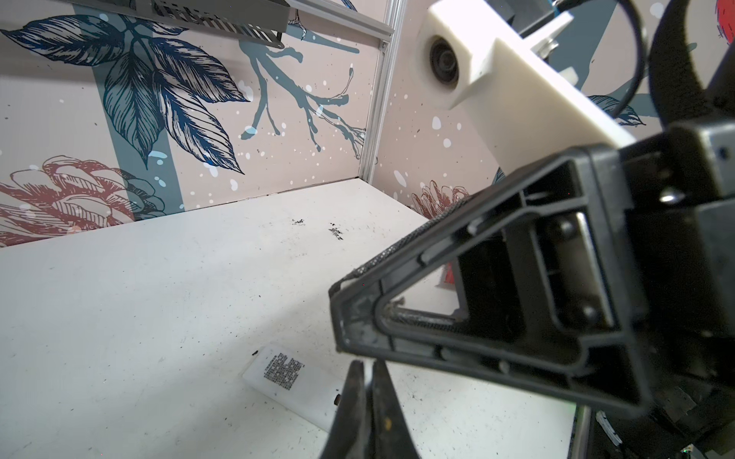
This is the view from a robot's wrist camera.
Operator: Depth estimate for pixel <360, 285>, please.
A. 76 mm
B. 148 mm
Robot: A. 76 mm
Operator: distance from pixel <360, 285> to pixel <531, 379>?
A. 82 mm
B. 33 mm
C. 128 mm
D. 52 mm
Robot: D. 52 mm
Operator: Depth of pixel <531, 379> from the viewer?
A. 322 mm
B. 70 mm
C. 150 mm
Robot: B. 70 mm
